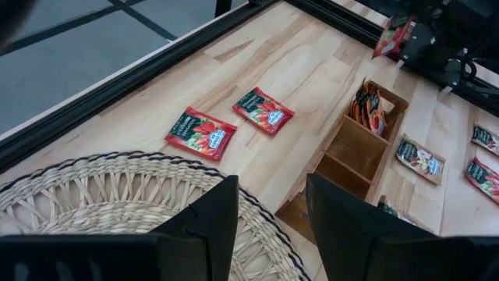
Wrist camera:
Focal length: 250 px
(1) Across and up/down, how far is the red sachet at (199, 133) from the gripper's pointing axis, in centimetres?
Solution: The gripper should go 7.7 centimetres left and 4.6 centimetres down.
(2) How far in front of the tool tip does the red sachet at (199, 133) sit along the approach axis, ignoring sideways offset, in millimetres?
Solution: Looks like 217 millimetres.
